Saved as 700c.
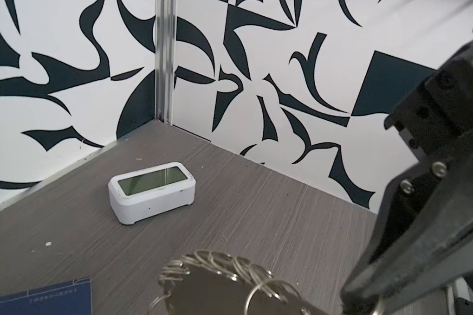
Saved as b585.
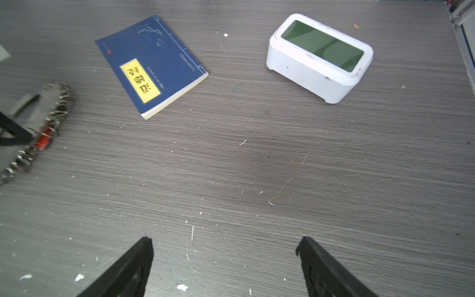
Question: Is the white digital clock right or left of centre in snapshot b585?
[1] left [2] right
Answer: 2

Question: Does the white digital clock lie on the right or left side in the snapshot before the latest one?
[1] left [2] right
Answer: 1

